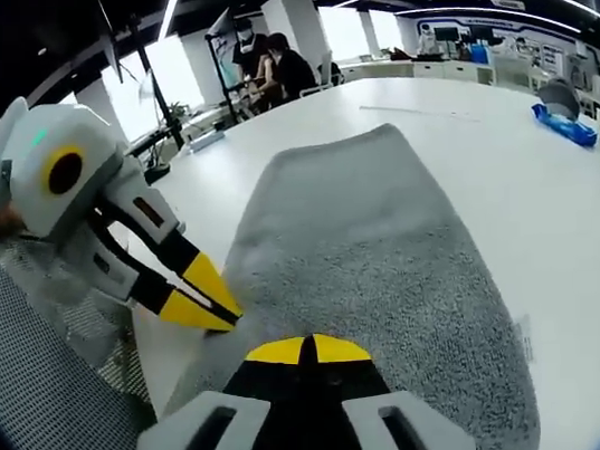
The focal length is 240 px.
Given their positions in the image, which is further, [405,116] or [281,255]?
[405,116]

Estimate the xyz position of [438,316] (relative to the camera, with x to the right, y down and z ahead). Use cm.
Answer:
(7.7, 5.1, 10.8)

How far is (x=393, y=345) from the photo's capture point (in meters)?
0.105

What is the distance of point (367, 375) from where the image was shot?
67 millimetres

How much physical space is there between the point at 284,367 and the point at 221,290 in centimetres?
7.8

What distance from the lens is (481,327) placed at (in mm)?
92

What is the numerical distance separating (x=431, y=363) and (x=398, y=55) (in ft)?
12.891

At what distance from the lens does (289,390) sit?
0.206ft

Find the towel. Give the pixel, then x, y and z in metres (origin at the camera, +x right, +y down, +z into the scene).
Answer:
(378, 261), at (0.052, 0.025, 0.151)

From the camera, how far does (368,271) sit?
0.148 meters

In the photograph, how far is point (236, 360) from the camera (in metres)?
0.120

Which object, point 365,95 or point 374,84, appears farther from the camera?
point 374,84

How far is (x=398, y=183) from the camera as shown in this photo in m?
0.218

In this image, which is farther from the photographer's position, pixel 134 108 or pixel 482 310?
pixel 134 108

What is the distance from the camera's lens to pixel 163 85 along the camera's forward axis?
331.9 cm

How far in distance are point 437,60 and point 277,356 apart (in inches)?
119.20

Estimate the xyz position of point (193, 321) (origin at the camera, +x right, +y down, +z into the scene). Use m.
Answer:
(-0.064, 0.058, 0.124)

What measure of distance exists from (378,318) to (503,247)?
0.113m
